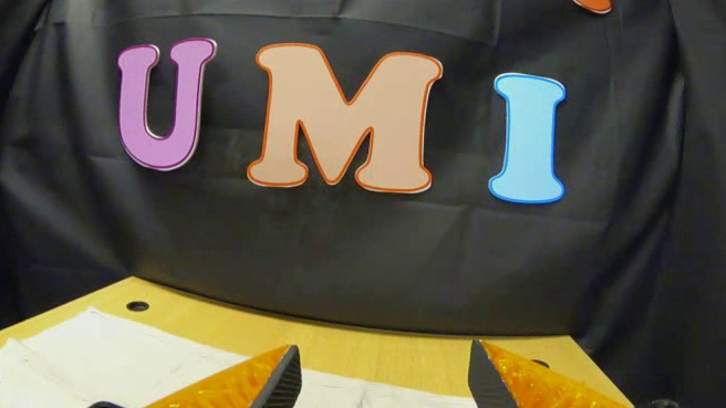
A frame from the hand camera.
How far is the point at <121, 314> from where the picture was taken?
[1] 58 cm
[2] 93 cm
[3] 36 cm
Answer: [1] 58 cm
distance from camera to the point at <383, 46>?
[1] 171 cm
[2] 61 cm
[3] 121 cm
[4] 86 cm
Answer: [2] 61 cm
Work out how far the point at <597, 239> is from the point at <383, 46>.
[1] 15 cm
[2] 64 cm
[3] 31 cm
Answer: [2] 64 cm
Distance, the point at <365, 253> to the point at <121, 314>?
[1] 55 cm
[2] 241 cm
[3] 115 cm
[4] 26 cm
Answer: [1] 55 cm
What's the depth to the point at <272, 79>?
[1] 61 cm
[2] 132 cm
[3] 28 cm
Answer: [1] 61 cm
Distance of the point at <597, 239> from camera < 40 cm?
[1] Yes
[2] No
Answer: [2] No
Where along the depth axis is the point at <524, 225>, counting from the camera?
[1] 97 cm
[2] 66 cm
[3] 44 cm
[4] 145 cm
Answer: [2] 66 cm
